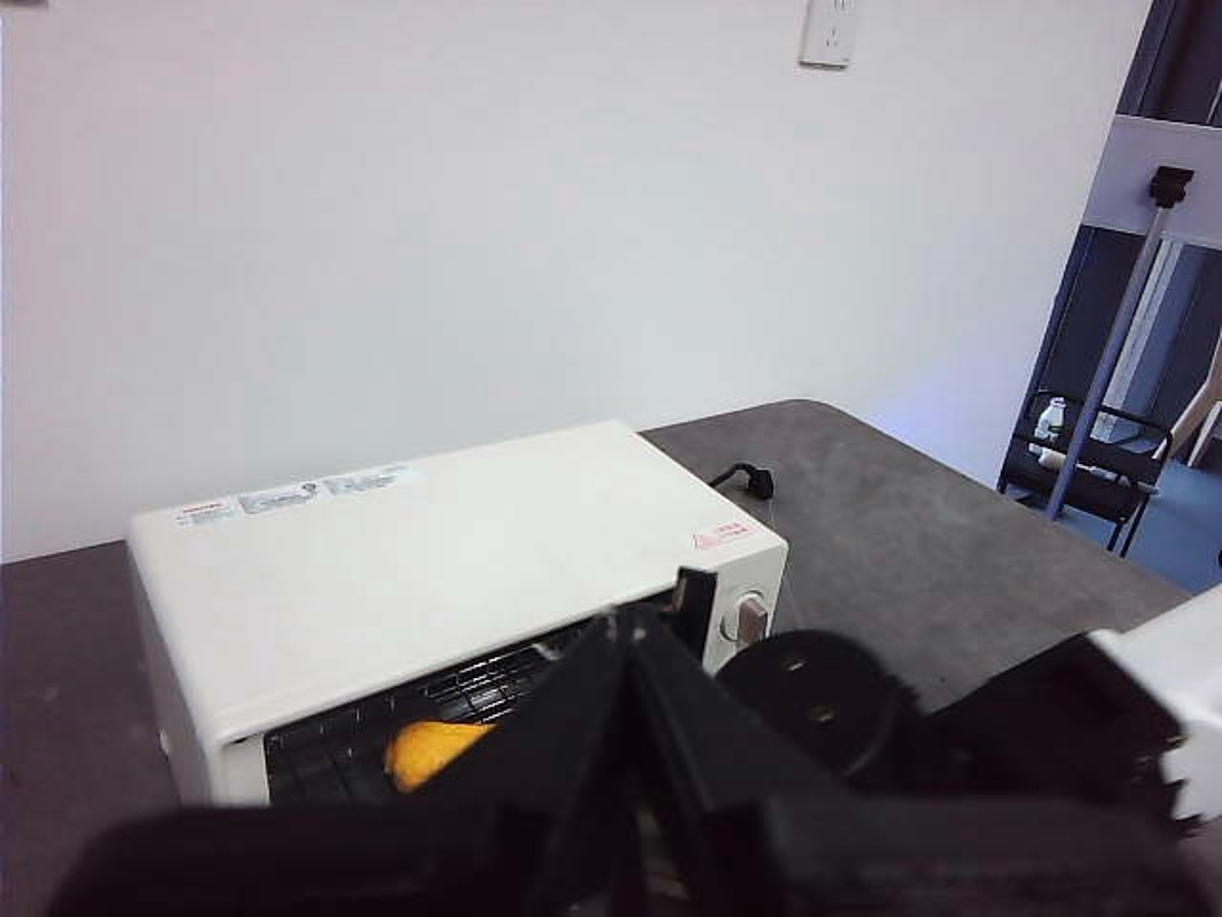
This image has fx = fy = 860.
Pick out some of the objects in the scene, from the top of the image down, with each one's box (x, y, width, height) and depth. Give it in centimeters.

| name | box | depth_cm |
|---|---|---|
| white toaster oven | [128, 422, 659, 382] | 43.5 |
| black power plug | [706, 462, 69, 39] | 101.1 |

